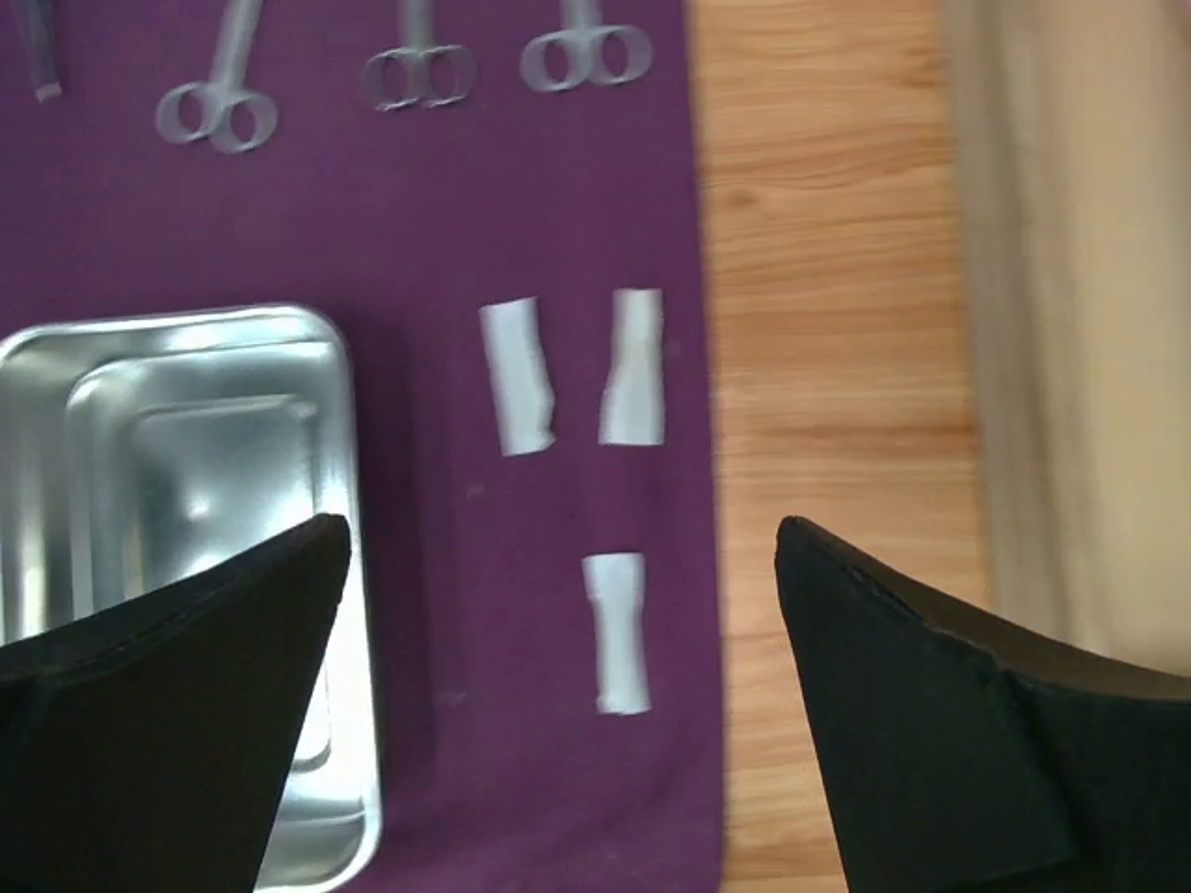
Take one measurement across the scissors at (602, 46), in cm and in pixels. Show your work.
True size ≈ 5.9 cm
Edge pixels: (527, 46), (652, 46)
Size in the image = 652 - 527 = 125 px
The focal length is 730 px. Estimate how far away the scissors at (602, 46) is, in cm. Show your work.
Depth = focal length × true size / size in the image = 730 × 5.9 / 125 = 34.5 cm
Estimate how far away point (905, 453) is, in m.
0.328
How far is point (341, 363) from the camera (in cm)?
33.2
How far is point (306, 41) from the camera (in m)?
0.347
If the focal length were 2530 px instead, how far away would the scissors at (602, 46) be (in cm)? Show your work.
Depth = focal length × true size / size in the image = 2530 × 5.9 / 125 = 119.4 cm
